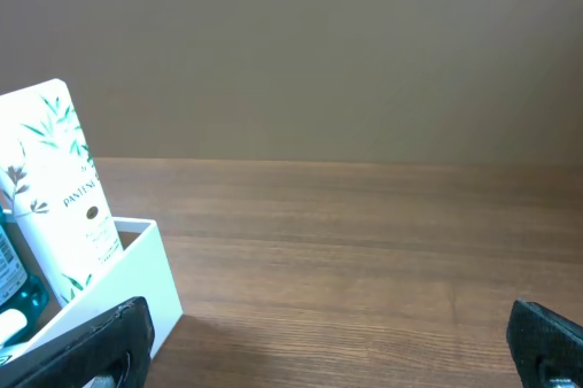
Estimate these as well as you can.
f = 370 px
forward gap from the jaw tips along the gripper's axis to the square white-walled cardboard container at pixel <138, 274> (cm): 14.6
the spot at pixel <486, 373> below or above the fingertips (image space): below
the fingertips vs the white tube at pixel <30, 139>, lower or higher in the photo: lower
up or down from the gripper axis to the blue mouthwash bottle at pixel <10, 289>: down
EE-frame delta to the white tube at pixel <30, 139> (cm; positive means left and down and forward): [18.2, -0.3, 13.3]
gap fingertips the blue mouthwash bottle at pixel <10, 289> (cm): 34.4
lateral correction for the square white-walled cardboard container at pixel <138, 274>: left
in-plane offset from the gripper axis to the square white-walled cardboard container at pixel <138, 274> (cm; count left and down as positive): [14.9, 10.6]
